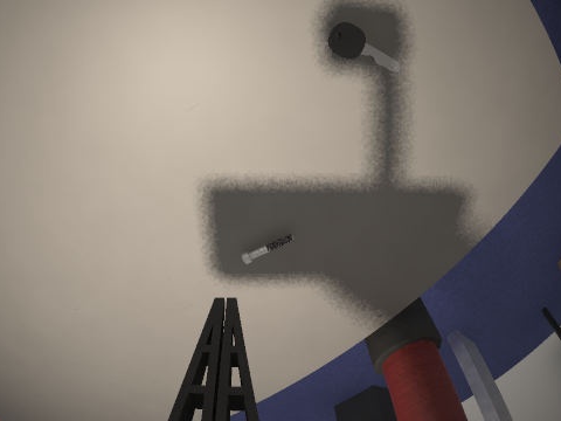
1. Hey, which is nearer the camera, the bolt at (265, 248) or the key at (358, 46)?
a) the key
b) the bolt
a
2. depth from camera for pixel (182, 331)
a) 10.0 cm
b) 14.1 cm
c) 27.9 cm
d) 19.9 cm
c
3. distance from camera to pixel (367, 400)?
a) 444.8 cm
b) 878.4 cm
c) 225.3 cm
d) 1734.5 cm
c
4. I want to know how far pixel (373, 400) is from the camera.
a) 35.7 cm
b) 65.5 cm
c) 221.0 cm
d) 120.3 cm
c
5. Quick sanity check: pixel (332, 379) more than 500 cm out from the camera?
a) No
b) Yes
a
